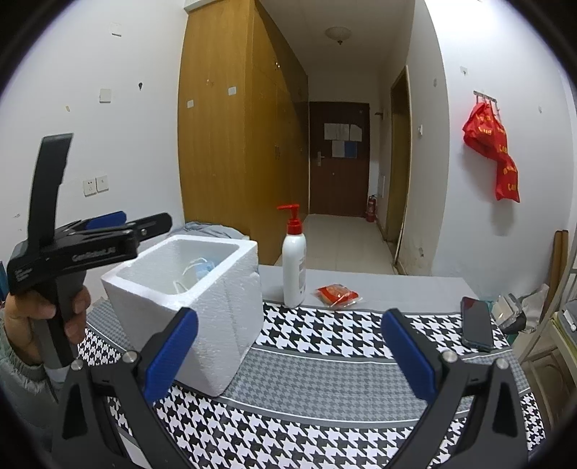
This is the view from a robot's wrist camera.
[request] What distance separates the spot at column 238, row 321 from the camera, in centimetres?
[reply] 28.1
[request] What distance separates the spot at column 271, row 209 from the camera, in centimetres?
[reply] 197.5
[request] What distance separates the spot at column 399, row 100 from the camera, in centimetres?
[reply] 197.5
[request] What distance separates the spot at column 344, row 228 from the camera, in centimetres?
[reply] 325.1
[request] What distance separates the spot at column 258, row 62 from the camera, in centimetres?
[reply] 125.0
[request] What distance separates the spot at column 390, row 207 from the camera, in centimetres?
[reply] 259.4
